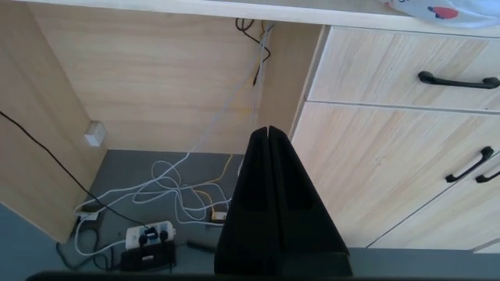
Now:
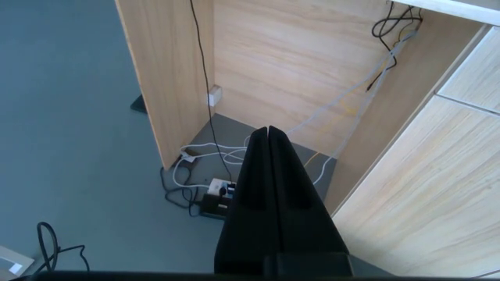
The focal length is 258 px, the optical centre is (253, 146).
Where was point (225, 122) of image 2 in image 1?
[122, 157]
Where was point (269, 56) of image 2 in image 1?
[140, 75]
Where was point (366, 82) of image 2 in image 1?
[249, 76]
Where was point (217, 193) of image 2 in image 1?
[137, 245]
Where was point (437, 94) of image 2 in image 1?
[307, 100]
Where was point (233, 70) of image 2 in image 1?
[105, 100]
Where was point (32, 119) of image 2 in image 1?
out of view
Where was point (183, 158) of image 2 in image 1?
[82, 219]
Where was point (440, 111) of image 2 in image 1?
[317, 114]
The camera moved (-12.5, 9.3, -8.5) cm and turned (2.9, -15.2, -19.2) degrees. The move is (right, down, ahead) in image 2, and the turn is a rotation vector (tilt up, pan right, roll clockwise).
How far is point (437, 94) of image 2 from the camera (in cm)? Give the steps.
Match in image 1: (307, 100)
Lens distortion: small
With the camera's turn undone = (307, 100) rotated by (-2.9, 15.2, 19.2) degrees = (394, 144)
Shift in y = 144 − 94 = 50 px
Pixels from centre = 144 − 146 = -2 px
Depth = (focal length × move down − pixels from centre × move ahead) / shift = (258 × 9.3 − (-2) × (-8.5)) / 50 = (2399.4 − 17) / 50 = 2382.4 / 50 = 47.6 cm
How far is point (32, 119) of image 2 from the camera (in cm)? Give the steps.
Match in image 1: out of view, so can't triangulate
Depth ≈ 126.2 cm
